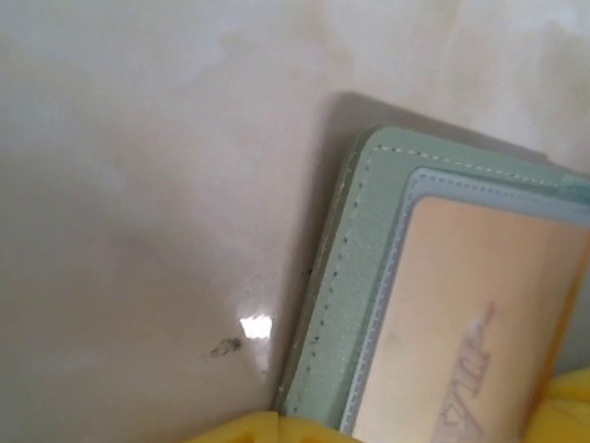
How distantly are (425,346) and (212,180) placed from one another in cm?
5.5

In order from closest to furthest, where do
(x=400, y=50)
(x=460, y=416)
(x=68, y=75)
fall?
(x=68, y=75) < (x=400, y=50) < (x=460, y=416)

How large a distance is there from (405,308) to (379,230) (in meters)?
0.017

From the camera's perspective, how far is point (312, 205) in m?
0.086

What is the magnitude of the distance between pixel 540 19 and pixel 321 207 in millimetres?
59

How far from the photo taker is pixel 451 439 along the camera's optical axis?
11.2 cm

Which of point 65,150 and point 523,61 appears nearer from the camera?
point 65,150

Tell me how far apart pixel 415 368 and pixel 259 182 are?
50 mm

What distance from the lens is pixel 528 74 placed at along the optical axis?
0.349ft

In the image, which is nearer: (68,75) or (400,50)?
(68,75)

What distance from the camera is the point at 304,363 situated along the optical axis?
8.8 centimetres

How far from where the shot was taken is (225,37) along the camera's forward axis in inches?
2.84

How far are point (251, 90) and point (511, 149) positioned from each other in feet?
0.200

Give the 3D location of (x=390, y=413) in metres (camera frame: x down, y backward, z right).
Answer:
(0.038, -0.101, 0.019)

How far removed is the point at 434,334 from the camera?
0.334 feet

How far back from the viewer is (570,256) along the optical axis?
0.402 ft

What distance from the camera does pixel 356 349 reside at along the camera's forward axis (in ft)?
0.304

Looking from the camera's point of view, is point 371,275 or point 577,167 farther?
point 577,167

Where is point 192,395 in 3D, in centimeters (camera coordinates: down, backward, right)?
(2.8, -8.3, -1.7)

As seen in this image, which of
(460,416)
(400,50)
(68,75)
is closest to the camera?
(68,75)

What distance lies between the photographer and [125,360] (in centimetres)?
7.5

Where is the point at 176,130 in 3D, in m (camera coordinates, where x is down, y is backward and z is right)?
(-0.012, -0.071, -0.016)

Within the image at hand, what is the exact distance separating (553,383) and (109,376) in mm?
103
